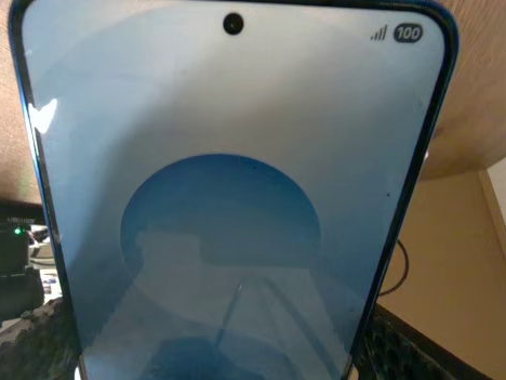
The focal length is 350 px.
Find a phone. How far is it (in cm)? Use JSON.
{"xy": [230, 117], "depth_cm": 6.6}
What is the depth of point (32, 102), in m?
0.066
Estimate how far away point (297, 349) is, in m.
0.090
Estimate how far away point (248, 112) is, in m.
0.065
